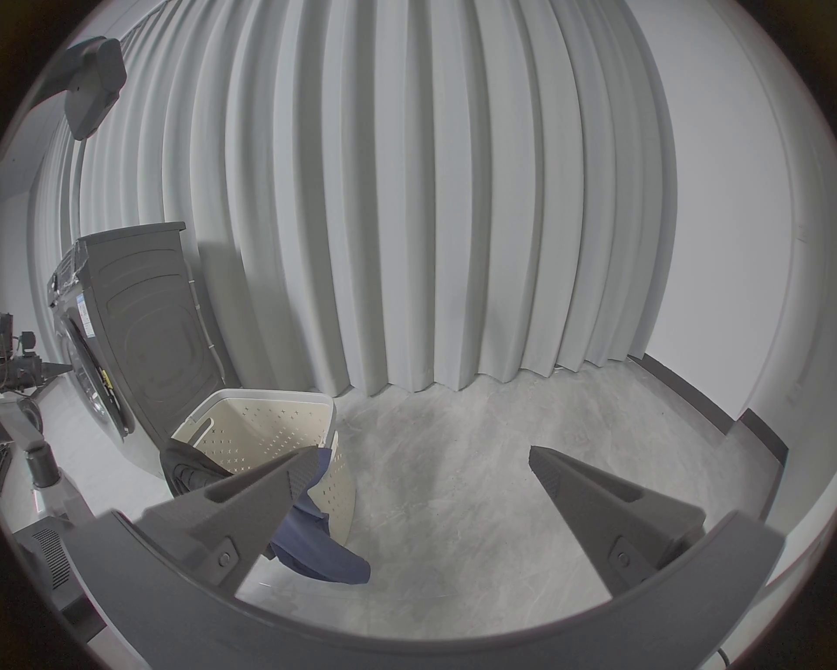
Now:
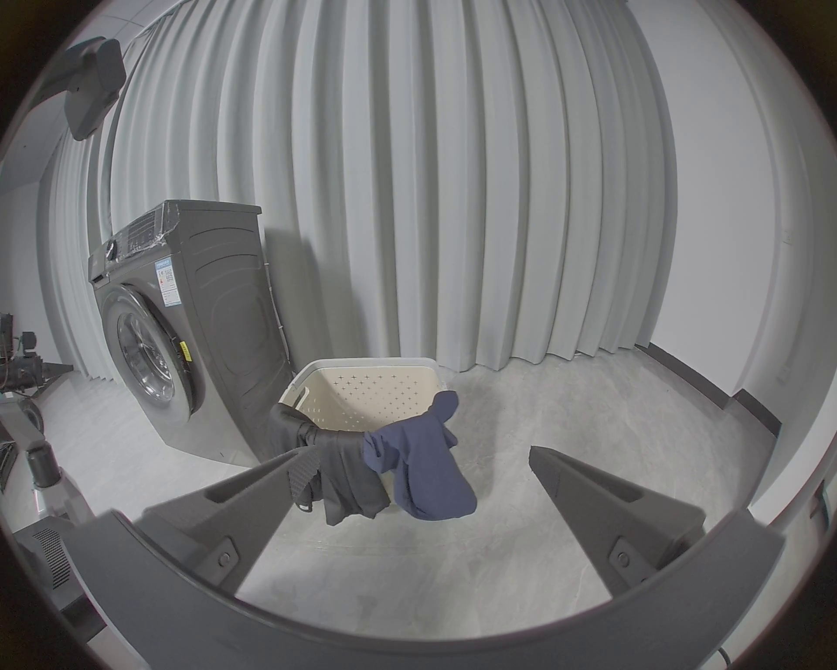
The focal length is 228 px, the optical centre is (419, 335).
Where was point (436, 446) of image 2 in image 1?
[287, 518]
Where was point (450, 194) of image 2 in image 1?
[388, 188]
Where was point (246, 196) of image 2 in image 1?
[184, 207]
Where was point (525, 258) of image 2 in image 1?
[488, 259]
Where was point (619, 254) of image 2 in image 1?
[606, 253]
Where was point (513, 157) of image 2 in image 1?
[463, 137]
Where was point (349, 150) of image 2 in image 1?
[277, 150]
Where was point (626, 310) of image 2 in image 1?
[616, 318]
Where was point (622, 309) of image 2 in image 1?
[611, 317]
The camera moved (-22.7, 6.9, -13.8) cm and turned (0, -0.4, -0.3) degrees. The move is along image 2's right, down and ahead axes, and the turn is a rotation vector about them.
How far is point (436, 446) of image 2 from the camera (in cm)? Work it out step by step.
In image 1: (287, 518)
Lens distortion: too large to triangulate
Depth by eye ≈ 39.0 cm
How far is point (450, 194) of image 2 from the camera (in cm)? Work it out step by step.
In image 1: (388, 188)
Lens distortion: too large to triangulate
Depth by eye ≈ 83.5 cm
